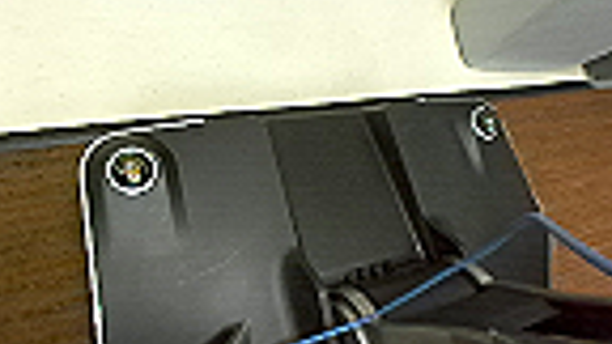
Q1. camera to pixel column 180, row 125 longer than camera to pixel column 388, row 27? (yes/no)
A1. no

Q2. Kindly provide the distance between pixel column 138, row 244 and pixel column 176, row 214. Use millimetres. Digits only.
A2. 51

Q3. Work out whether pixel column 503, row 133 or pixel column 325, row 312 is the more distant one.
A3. pixel column 503, row 133

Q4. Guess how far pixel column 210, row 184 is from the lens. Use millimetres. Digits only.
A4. 465

